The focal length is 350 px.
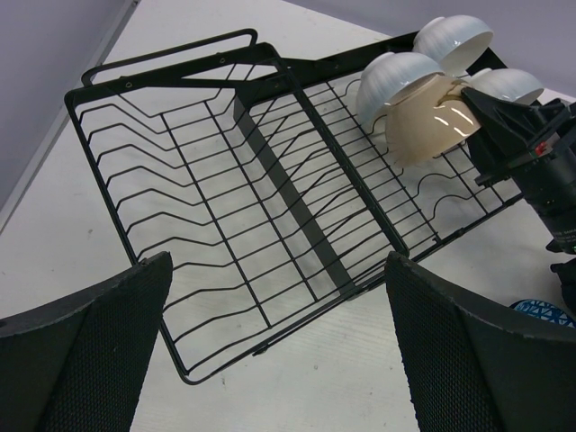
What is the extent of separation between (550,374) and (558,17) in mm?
697

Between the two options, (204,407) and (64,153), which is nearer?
(204,407)

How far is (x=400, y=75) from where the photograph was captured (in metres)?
0.405

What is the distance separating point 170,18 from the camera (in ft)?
1.722

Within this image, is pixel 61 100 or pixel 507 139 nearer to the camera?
pixel 507 139

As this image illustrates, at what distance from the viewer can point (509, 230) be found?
489mm

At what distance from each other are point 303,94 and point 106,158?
0.825ft

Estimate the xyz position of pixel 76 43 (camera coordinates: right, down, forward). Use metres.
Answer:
(-0.300, -0.242, 0.479)

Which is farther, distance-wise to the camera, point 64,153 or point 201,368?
point 64,153

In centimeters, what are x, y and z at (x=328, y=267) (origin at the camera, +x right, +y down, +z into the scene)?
(3.9, 5.4, 38.6)

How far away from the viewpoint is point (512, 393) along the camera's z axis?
0.064 meters

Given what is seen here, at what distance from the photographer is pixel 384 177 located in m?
0.472

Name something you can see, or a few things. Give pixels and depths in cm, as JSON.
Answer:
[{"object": "rack", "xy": [226, 188], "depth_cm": 43.3}]

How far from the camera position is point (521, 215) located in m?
0.504

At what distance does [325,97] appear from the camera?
0.504 metres

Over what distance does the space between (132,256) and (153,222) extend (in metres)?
0.147

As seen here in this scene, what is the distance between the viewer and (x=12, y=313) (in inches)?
13.42

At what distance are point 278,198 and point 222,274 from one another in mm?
116
